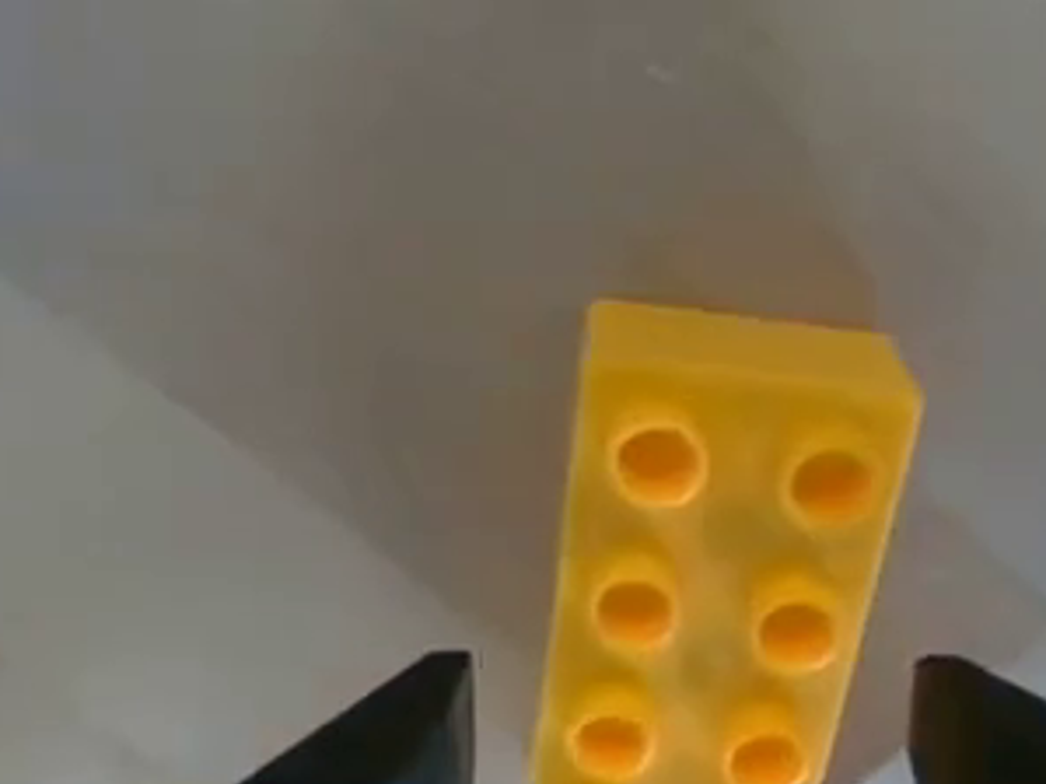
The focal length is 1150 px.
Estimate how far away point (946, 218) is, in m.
0.12
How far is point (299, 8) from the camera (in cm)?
11.3
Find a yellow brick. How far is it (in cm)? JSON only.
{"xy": [743, 411], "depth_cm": 10.7}
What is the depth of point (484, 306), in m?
0.13
